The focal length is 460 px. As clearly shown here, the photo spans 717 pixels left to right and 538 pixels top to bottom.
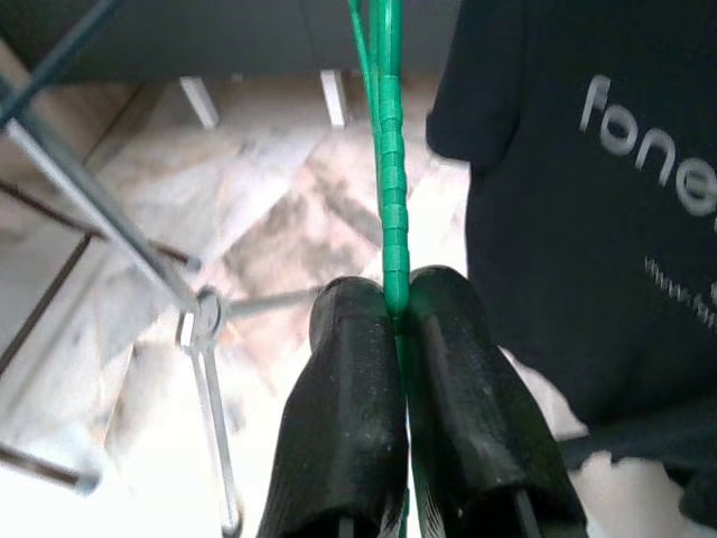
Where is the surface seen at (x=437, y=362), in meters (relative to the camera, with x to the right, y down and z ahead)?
(0.011, 0.014, 0.066)

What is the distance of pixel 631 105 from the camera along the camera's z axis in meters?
0.258

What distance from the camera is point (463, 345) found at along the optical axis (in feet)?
0.222

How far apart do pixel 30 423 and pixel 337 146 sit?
0.890 m

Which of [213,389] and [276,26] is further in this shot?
[276,26]

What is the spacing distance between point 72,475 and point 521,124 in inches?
34.14

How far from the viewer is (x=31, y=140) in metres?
0.350

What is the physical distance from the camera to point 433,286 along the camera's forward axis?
8.3 centimetres

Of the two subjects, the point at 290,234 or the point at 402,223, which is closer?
the point at 402,223

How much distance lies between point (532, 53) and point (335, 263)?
0.702 metres

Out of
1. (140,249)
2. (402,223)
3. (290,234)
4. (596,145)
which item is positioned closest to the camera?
(402,223)

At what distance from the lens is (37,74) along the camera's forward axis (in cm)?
23.9

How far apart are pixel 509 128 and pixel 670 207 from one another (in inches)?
4.75

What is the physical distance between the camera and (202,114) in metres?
1.257

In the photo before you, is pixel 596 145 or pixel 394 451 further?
pixel 596 145

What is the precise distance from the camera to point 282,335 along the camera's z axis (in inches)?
34.61

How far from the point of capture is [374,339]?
0.071 metres

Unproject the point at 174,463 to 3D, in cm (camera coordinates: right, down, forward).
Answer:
(-32.8, 34.0, 77.2)

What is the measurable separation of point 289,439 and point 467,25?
325 millimetres

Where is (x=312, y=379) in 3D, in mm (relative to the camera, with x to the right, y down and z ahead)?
(-7, 16, 64)

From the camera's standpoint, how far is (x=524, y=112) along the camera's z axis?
0.319 m

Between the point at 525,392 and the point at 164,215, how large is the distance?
3.888 ft

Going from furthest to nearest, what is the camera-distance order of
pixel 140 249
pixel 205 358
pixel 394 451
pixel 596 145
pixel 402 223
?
pixel 205 358 > pixel 140 249 > pixel 596 145 > pixel 402 223 > pixel 394 451
